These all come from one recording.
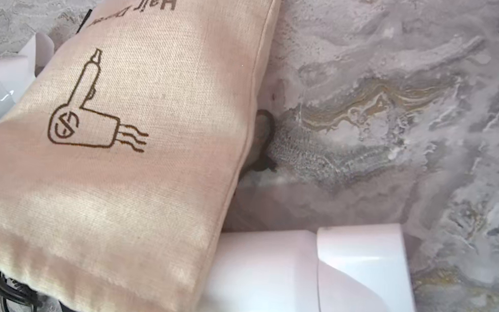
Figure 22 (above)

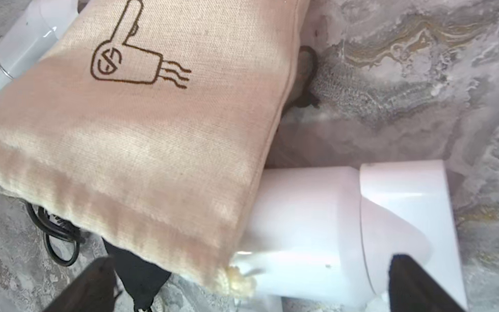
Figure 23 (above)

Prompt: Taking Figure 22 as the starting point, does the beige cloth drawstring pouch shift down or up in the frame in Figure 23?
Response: up

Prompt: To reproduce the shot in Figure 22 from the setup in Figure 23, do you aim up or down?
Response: up

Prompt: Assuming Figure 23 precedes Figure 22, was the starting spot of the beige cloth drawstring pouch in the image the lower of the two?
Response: no

